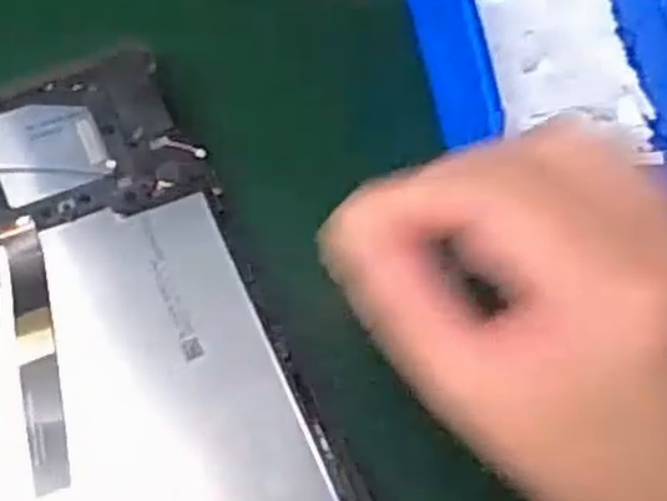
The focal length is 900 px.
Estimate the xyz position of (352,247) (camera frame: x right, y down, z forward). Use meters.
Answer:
(0.004, -0.001, 0.241)

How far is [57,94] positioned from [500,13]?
0.651 feet

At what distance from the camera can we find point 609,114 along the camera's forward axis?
0.40 m

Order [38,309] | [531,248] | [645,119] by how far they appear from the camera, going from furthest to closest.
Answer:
[645,119]
[38,309]
[531,248]

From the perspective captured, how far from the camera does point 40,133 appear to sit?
0.34 m

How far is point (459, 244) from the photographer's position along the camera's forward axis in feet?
0.75

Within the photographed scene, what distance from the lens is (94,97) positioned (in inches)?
13.47

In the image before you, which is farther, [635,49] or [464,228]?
[635,49]

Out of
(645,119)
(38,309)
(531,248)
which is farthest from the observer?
(645,119)

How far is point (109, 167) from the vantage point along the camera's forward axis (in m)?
0.33

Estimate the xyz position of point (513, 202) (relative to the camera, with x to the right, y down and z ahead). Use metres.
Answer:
(0.041, -0.011, 0.222)

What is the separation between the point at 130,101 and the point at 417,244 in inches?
6.22

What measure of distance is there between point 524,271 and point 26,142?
0.20 metres

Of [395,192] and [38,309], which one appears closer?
[395,192]

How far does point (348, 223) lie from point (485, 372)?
0.05m

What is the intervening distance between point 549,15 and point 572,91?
0.04m

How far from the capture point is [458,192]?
228 mm

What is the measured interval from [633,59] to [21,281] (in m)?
0.27

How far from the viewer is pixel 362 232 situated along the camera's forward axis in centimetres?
24.0

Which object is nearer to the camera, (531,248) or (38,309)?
(531,248)

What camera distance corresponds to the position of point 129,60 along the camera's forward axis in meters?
0.35

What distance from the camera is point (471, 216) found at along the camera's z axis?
0.23 m

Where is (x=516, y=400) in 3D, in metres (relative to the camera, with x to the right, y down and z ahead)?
(0.045, 0.038, 0.235)
